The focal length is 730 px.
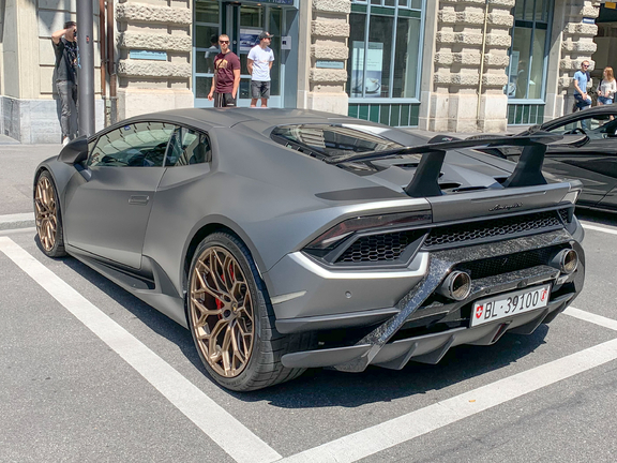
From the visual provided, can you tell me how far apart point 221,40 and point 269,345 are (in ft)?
34.9

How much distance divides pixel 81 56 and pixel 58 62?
392cm

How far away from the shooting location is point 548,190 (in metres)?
3.83

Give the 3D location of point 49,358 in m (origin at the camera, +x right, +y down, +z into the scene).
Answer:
(-1.44, 0.71, 4.06)

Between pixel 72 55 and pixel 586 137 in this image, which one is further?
pixel 72 55

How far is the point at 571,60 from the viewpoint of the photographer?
2120 centimetres

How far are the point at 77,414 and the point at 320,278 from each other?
132 cm

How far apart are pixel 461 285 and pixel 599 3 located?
2175cm

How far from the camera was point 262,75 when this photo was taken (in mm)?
14263

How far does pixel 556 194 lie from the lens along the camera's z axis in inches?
153

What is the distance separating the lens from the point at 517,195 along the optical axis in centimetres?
368

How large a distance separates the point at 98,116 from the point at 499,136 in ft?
36.5

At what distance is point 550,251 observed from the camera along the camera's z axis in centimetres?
385

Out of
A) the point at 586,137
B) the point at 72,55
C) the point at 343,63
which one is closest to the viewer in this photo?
the point at 586,137

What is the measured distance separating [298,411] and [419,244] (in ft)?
3.23

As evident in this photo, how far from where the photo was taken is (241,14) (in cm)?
1549

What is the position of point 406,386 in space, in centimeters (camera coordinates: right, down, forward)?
(51, 81, 379)

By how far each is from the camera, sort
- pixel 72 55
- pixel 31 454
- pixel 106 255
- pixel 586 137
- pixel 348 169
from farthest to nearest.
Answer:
pixel 72 55 → pixel 586 137 → pixel 106 255 → pixel 348 169 → pixel 31 454

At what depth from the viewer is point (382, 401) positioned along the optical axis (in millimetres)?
3607

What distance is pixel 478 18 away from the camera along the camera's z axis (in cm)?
1798

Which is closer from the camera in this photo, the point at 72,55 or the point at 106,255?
the point at 106,255

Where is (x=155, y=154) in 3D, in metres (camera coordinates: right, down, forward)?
(-0.96, -0.48, 4.58)

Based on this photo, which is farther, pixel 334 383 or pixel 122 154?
pixel 122 154
